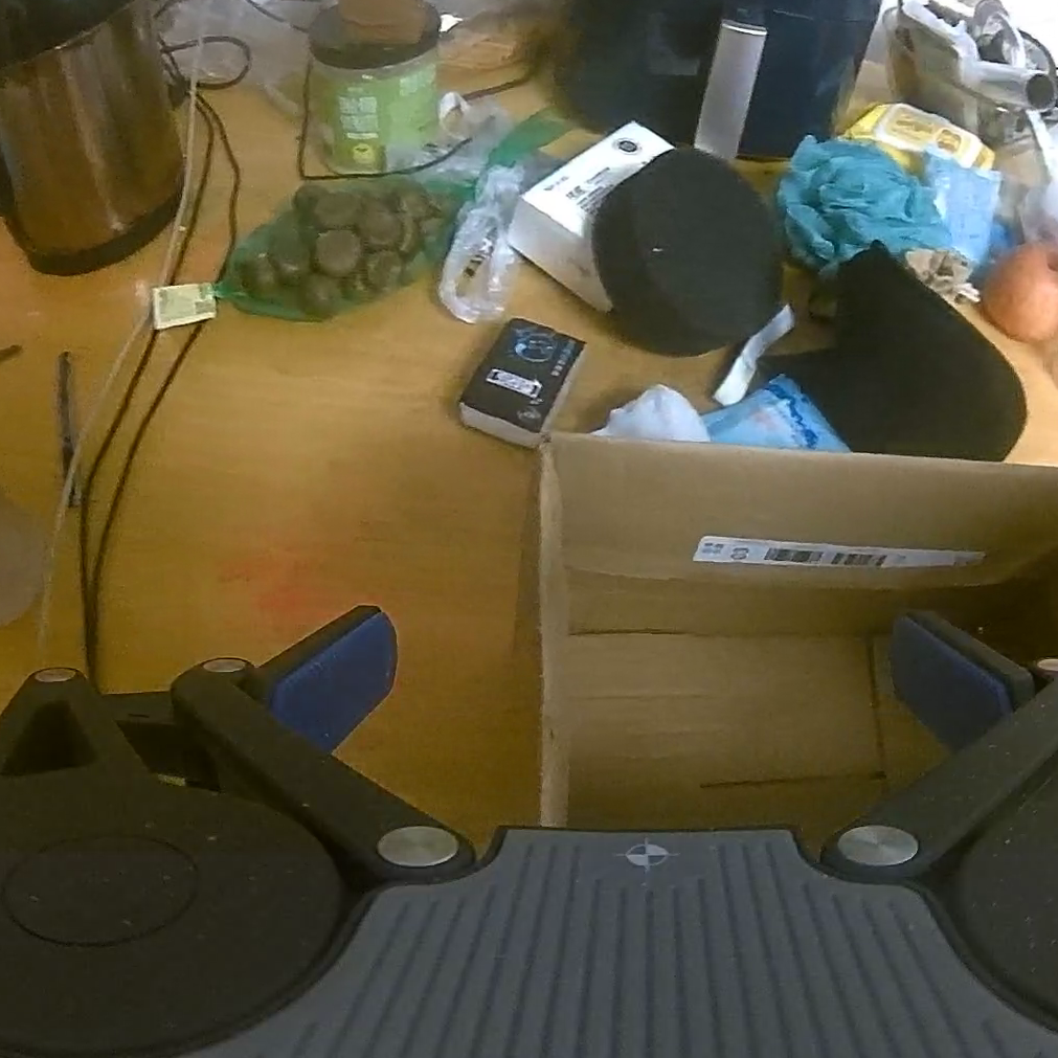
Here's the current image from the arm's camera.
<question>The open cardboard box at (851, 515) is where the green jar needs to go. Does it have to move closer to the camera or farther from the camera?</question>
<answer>closer</answer>
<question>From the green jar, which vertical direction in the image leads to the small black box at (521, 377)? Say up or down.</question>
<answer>down</answer>
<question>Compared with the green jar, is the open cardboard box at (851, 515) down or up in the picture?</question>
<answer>down</answer>
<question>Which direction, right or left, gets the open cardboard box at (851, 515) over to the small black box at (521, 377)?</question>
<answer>left</answer>
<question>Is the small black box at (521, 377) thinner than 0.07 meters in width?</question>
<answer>yes</answer>
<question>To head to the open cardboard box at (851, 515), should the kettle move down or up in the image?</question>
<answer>down</answer>
